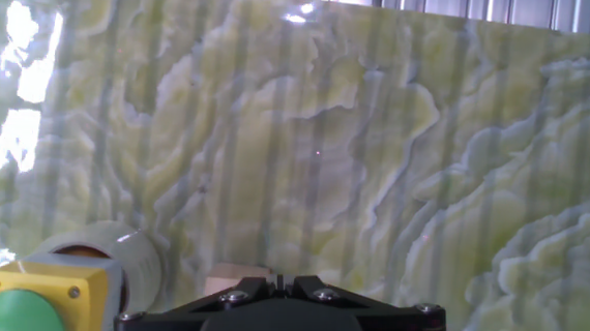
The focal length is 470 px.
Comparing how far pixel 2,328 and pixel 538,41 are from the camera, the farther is pixel 538,41.
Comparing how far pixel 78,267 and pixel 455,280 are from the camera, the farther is pixel 455,280.
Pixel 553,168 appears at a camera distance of 43.7 centimeters.
